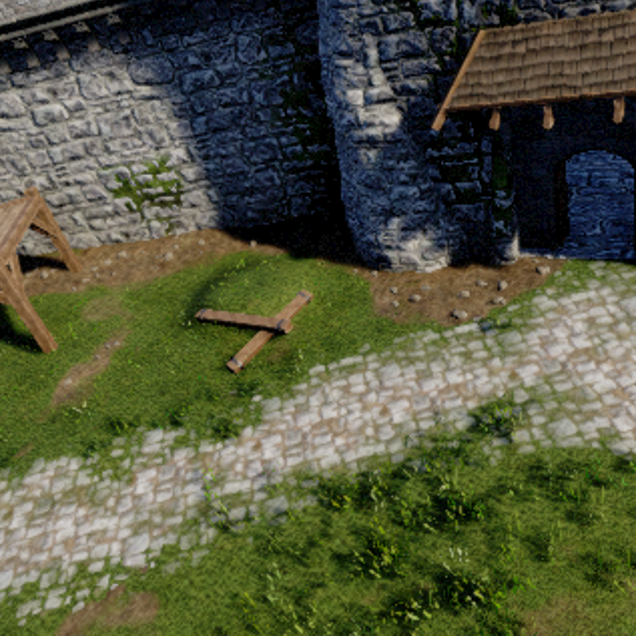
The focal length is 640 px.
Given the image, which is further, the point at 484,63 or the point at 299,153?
the point at 299,153

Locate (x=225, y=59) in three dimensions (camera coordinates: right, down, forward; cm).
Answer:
(-253, -718, 1749)

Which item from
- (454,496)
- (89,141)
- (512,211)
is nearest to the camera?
(454,496)

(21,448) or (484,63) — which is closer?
(484,63)

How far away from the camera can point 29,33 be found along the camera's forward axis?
57.3ft

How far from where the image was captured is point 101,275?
20831mm

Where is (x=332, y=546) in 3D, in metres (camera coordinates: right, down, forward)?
(0.26, 3.95, 11.35)

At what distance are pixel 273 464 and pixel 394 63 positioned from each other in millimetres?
9202

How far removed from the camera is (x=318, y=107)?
58.9 ft

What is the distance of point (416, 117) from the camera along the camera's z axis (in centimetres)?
1495

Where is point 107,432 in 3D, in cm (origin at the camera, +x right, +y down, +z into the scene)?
(-487, 262, 1519)

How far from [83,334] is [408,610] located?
12.5 metres

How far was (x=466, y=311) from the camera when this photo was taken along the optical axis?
15.2m

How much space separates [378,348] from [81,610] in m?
7.93

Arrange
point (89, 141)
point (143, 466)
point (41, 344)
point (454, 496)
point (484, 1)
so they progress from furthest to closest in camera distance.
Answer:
point (89, 141), point (41, 344), point (143, 466), point (484, 1), point (454, 496)

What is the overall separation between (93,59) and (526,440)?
50.4 feet

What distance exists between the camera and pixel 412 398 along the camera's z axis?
1355 centimetres

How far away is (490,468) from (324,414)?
3782 mm

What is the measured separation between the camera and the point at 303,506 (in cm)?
1217

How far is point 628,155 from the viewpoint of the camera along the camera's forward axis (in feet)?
44.9

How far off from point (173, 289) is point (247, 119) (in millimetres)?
5582

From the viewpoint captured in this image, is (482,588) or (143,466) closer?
(482,588)

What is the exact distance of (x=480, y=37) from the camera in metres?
13.0
